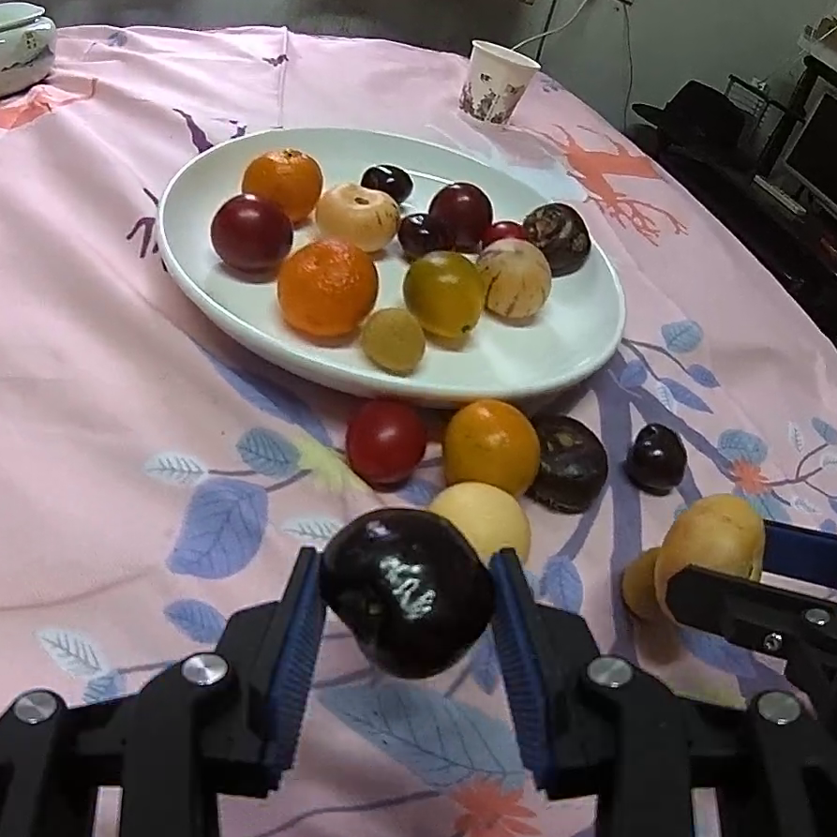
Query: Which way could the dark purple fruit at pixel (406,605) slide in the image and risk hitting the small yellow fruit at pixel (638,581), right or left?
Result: right
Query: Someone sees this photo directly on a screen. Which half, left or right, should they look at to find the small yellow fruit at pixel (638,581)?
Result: right
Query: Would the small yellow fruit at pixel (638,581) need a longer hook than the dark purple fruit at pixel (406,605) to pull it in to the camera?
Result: yes
